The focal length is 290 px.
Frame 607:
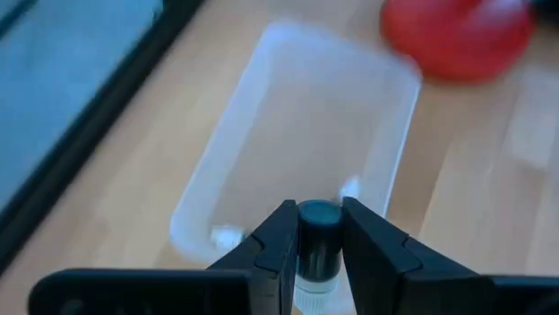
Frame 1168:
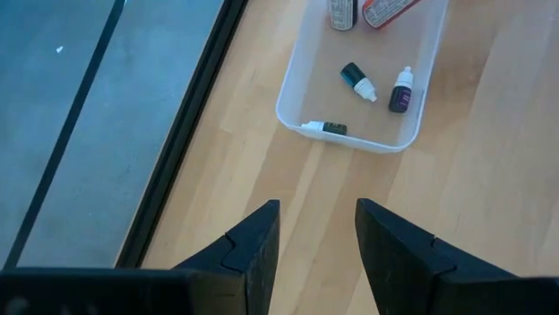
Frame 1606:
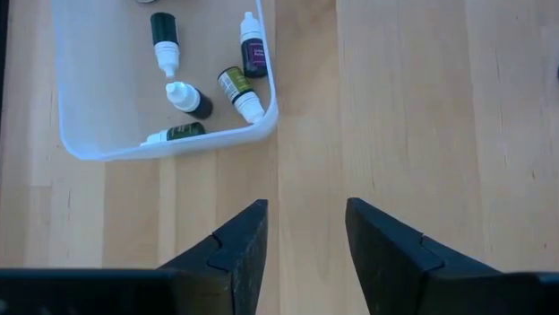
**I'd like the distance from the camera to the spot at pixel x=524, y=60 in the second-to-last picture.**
11.5in

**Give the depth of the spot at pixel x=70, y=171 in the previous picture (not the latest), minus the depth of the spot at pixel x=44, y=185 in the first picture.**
48.3in

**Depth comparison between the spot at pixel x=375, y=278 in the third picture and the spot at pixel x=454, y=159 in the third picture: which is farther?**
The spot at pixel x=454, y=159 in the third picture

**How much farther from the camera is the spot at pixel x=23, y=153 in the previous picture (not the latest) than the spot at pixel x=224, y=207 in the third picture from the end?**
52.9in

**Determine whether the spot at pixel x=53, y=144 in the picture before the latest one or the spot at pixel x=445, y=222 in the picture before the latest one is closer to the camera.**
The spot at pixel x=445, y=222 in the picture before the latest one

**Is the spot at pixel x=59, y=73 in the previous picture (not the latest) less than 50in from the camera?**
No

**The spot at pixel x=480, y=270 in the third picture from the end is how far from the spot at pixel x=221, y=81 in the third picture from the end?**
11.4in

